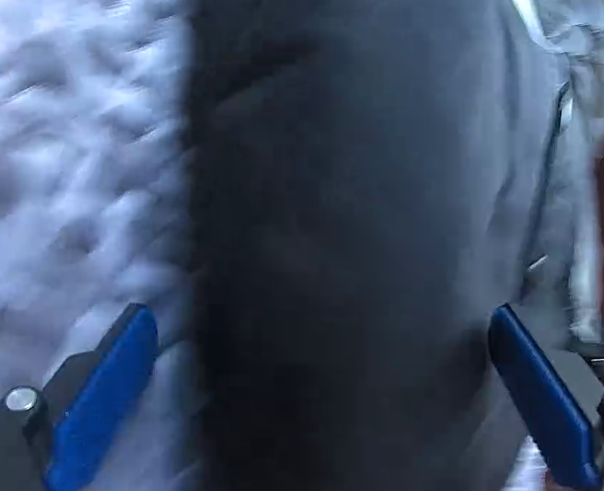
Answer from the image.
Between point (x=452, y=86) and the pants located at (x=348, y=179), the distance is 4.1 cm.
The pants located at (x=348, y=179) is at a depth of 10.9 cm.
The distance from the camera to point (x=434, y=35) is 10.9 cm.
The range from the camera to point (x=452, y=86) is 11.2 cm.
Relative to the camera, point (x=281, y=478) sits at a depth of 11.9 cm.
Between point (x=403, y=289) and point (x=434, y=35), the distance is 7.0 cm.
The vector from point (x=177, y=40) to point (x=389, y=151) has a length of 9.1 cm.
